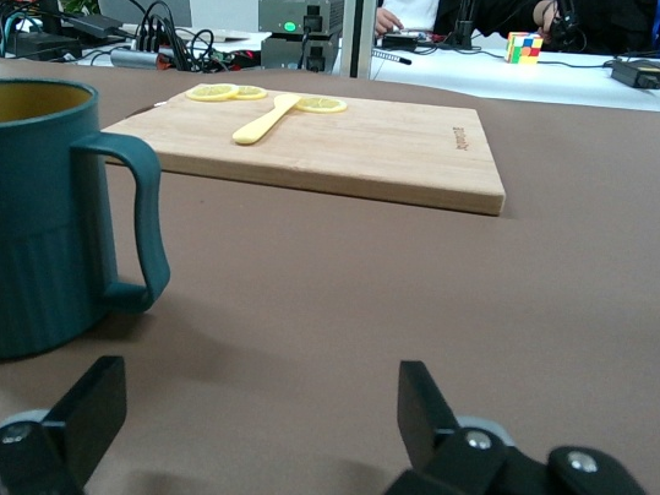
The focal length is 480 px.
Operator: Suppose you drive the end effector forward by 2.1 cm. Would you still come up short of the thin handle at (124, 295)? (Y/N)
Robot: Y
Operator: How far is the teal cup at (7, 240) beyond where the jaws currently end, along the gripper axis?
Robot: 0.7 cm
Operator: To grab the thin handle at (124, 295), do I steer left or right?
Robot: left
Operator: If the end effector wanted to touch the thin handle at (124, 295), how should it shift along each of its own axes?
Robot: left by 6.2 cm, up by 2.0 cm, forward by 4.1 cm
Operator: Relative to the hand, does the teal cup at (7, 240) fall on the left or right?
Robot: left
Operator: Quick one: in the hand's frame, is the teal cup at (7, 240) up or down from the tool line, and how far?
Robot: up by 5.0 cm
